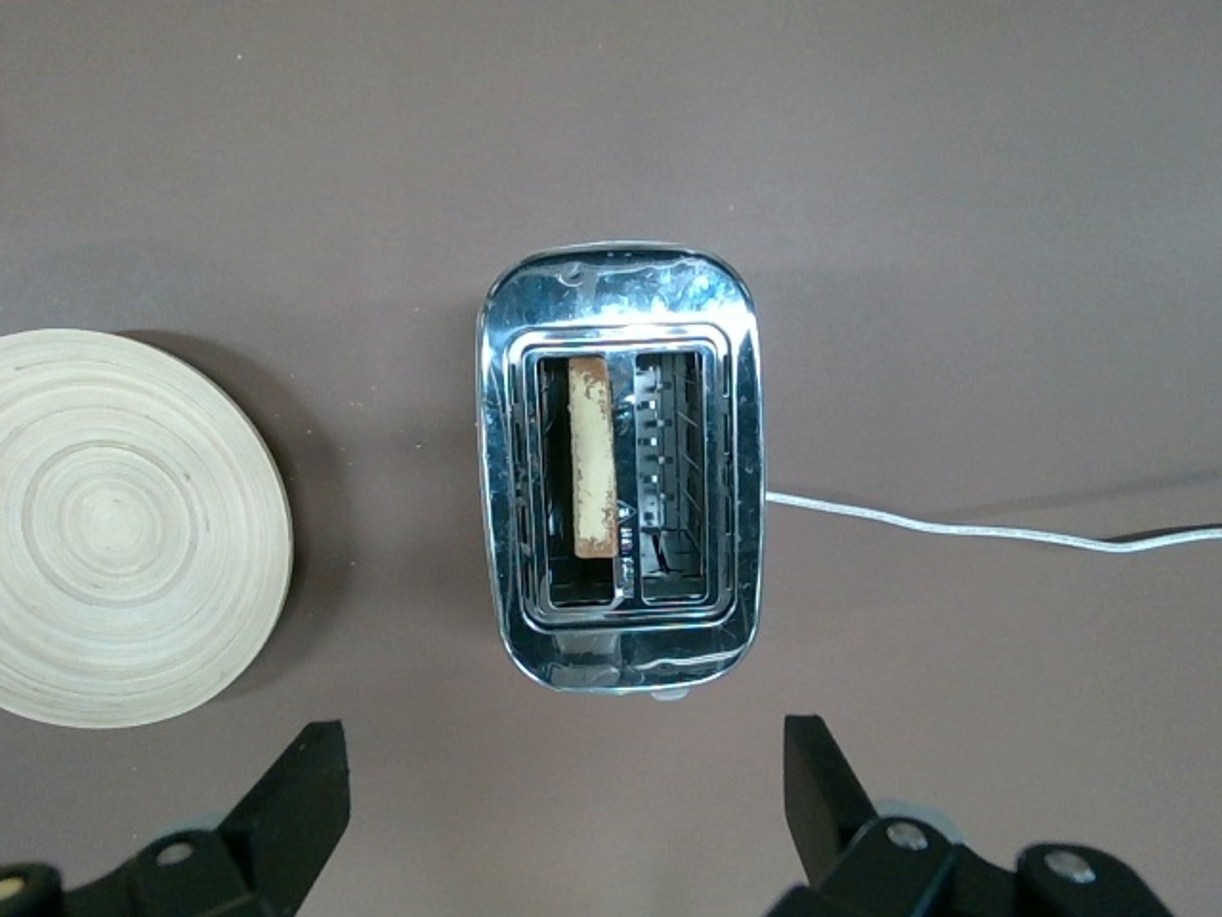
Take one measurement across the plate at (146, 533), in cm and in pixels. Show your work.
Actual size: about 29.4 cm
Edges: (146, 344), (146, 723)
Apparent size = 723 - 344 = 379 px
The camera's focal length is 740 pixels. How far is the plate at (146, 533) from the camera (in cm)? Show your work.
Depth = focal length * actual size / apparent size = 740 * 29.4 / 379 = 57.4 cm
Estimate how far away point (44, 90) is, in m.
0.53
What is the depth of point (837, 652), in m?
0.61
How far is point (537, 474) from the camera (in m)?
0.40
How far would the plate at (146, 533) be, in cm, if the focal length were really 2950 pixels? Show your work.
Depth = focal length * actual size / apparent size = 2950 * 29.4 / 379 = 228.8 cm
